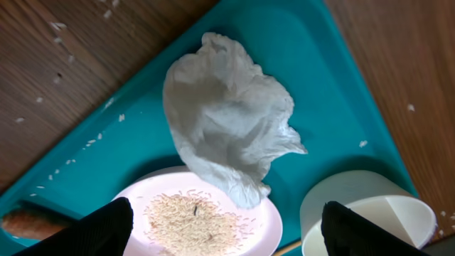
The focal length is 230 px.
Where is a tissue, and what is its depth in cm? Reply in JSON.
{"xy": [228, 103], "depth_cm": 17.8}
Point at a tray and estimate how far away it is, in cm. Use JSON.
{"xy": [285, 30], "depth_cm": 16.2}
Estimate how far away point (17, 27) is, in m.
0.157
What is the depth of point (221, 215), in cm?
24.5
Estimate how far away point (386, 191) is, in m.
0.189
